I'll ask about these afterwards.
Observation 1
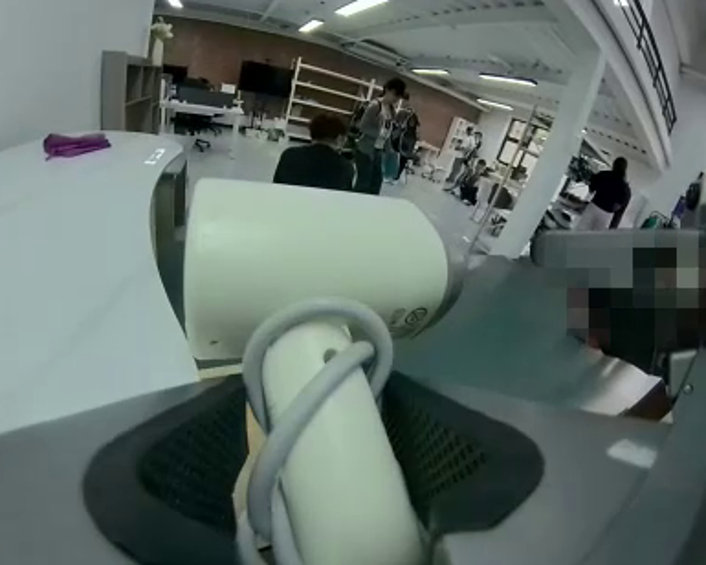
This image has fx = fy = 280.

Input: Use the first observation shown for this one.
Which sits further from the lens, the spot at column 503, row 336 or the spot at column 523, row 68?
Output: the spot at column 523, row 68
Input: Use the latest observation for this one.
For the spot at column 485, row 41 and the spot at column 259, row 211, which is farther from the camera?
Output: the spot at column 485, row 41
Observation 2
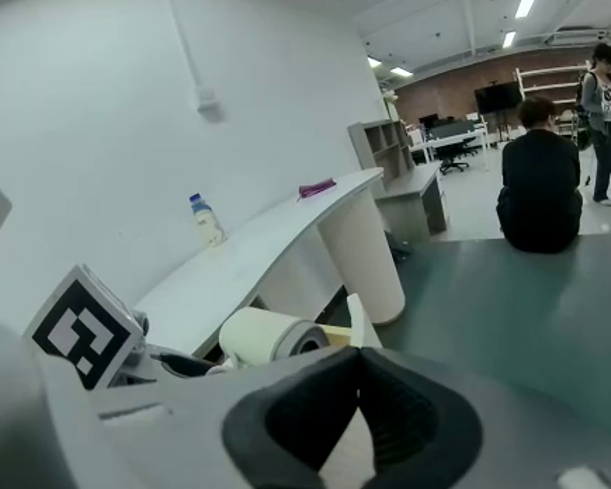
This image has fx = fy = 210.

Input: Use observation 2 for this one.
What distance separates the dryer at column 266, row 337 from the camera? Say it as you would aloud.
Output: twenty centimetres
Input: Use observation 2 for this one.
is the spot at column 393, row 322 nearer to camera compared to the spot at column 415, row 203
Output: yes
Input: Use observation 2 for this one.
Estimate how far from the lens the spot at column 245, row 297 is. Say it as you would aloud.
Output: thirty-two centimetres
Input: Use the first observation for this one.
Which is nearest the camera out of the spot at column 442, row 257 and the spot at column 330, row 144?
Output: the spot at column 442, row 257
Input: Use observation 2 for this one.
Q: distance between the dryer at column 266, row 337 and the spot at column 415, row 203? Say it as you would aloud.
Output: one hundred fifty-nine centimetres
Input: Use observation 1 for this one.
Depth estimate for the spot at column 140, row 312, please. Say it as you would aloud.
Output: twenty-two centimetres
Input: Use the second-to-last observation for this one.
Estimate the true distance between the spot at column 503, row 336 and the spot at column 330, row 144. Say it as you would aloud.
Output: one hundred sixty-eight centimetres
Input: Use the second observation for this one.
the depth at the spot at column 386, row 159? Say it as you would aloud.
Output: one hundred seventy-five centimetres
